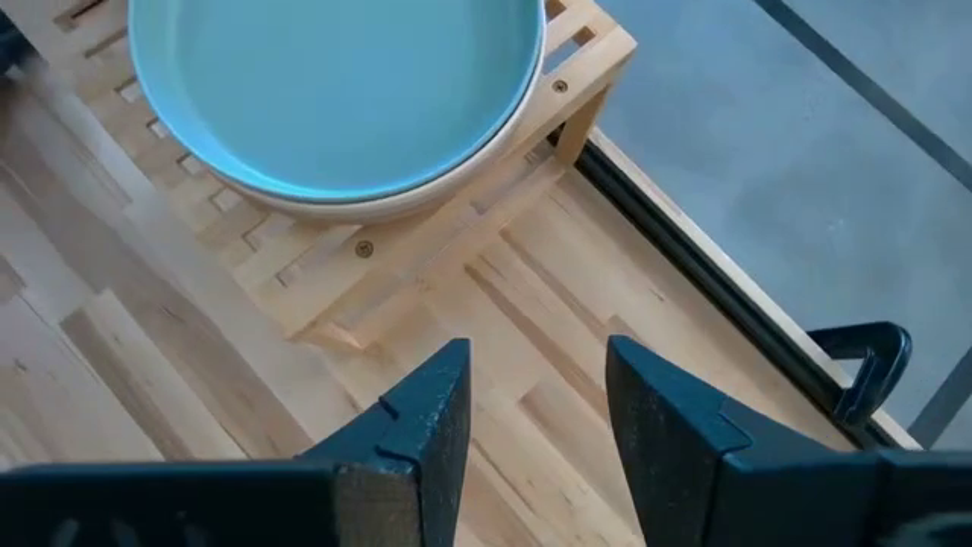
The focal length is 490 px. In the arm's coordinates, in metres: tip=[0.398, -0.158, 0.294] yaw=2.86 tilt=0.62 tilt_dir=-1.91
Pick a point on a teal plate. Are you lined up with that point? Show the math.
Teal plate: at (331, 98)
Spot straight below the gripper: (493, 393)
Offset right in the image: about -0.087 m
Offset up in the image: about 0.135 m
Image right, in the arm's axes = (cos(yaw), sin(yaw)) = (cos(2.86), sin(2.86)) = (-0.961, 0.278)
Image up, in the arm's axes = (-sin(yaw), cos(yaw)) = (-0.278, -0.961)
Move = offset right * image right + offset up * image up = -0.087 * (-0.961, 0.278) + 0.135 * (-0.278, -0.961) = (0.046, -0.154) m
New position = tip + move = (0.398, -0.158) + (0.046, -0.154) = (0.444, -0.312) m
Distance to move = sqrt(0.046^2 + (-0.154)^2) = 0.161 m
Lined up (within 0.02 m)? 0.161 >= 0.02, so no
